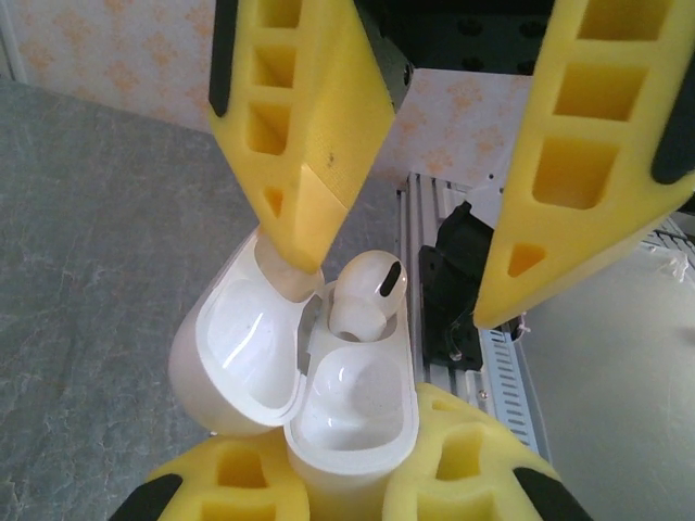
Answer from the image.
Is pixel (484, 199) or is pixel (251, 46) the farther one from the camera?
Answer:
pixel (484, 199)
Is pixel (207, 453) in front of pixel (141, 90), as seen from the camera?
Answer:
yes
dist pixel (484, 199) to the glossy white open case seen at (353, 418) (cm)? Number only.
Answer:
38.8
what depth is the glossy white open case seen at (353, 418) at
Give it in cm. Number only.
Answer:
7.2
Compared with pixel (551, 390), is pixel (634, 21) farther from the camera?
Answer:
no
Camera distance of pixel (660, 371) (cm)? Number only.
Answer:
55.6
distance pixel (634, 21) and pixel (251, 46)
Give it in cm. Number only.
Answer:
6.7
